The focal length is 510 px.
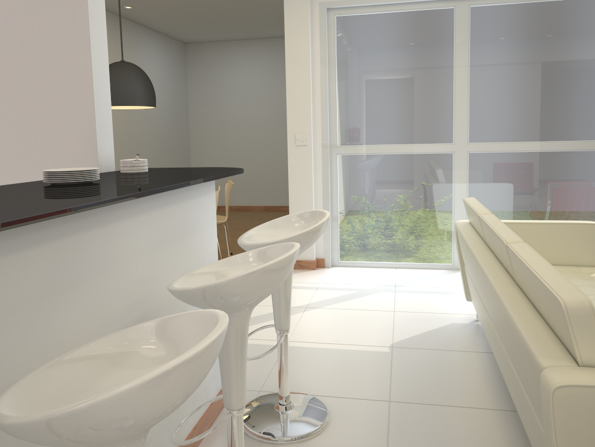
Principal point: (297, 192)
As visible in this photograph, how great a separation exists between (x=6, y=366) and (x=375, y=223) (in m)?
4.39

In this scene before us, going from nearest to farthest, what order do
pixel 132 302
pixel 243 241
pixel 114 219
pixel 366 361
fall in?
pixel 114 219
pixel 132 302
pixel 243 241
pixel 366 361

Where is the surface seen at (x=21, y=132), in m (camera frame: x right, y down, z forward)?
(-1.46, -0.32, 2.73)

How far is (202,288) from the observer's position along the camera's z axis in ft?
4.96

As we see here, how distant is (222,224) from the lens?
573cm

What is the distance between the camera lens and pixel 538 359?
145 cm

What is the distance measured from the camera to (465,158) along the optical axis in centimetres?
508

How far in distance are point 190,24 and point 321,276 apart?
5.02 m

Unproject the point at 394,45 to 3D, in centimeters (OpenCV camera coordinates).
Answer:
(96, -146, 511)

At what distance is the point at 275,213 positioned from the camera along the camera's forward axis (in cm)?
948

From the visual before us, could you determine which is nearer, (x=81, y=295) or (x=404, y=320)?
(x=81, y=295)

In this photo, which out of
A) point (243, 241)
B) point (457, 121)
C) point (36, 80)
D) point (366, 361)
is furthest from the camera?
point (457, 121)

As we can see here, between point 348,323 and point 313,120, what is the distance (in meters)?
2.28

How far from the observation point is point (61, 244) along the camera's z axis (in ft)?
4.62

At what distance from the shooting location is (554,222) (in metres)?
3.56

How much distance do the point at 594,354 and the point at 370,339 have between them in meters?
2.21

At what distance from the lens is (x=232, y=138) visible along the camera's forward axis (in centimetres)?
976

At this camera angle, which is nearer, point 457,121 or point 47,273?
point 47,273

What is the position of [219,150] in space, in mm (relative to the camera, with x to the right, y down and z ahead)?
(-1483, -813, 9833)

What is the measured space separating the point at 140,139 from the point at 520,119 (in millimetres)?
5571

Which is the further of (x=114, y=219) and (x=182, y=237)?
(x=182, y=237)

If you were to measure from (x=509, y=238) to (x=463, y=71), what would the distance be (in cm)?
319

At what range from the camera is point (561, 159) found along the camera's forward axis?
4.92 m
